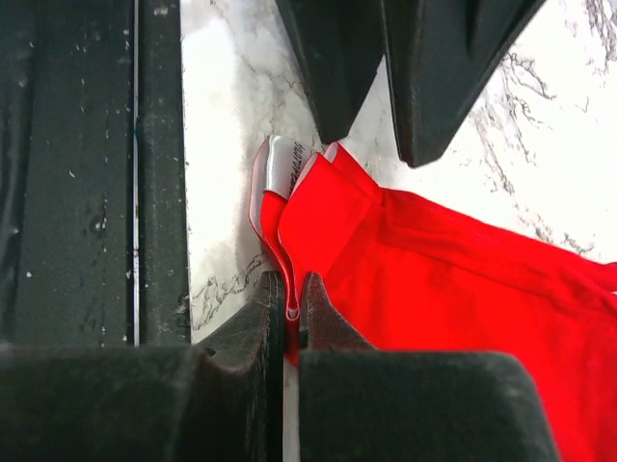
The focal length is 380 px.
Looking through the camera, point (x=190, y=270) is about 158 mm away.
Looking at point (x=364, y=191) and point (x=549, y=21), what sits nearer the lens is point (x=364, y=191).
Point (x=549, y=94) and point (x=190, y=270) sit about 246 mm from each other.
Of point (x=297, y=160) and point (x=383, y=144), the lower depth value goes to point (x=297, y=160).
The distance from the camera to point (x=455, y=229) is 181 mm.
